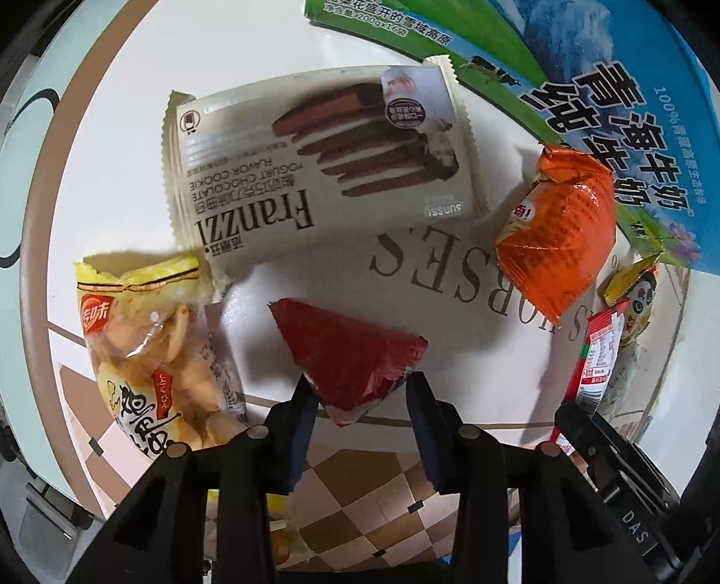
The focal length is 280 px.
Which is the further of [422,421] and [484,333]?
[484,333]

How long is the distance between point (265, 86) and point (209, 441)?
14.0cm

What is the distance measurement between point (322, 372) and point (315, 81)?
10.4cm

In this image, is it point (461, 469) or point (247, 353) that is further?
point (247, 353)

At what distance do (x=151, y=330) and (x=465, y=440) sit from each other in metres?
0.109

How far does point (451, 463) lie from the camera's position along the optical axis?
2.41 inches

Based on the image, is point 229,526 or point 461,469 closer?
point 229,526

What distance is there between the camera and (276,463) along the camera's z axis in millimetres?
61

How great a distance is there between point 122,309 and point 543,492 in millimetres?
144

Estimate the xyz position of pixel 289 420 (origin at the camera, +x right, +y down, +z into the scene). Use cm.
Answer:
(-2.2, 4.0, 7.9)

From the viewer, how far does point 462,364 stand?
0.122 meters

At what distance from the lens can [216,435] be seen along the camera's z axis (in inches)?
3.69

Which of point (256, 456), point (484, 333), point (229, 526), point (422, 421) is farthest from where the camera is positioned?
point (484, 333)

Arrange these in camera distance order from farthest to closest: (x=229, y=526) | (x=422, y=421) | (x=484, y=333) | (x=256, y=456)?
(x=484, y=333) > (x=422, y=421) > (x=256, y=456) > (x=229, y=526)

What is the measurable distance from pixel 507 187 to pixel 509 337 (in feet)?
0.239

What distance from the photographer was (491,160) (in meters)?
0.105

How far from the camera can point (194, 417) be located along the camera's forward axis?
9.4 cm

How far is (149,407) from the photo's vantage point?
3.31 inches

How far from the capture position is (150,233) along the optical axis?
84 mm

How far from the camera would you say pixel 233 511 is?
41 mm

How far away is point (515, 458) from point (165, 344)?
0.122 metres

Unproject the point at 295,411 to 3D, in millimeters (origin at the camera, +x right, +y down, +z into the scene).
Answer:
(-21, 39, 84)

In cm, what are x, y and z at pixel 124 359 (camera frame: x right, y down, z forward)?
(-9.2, 2.5, 7.9)
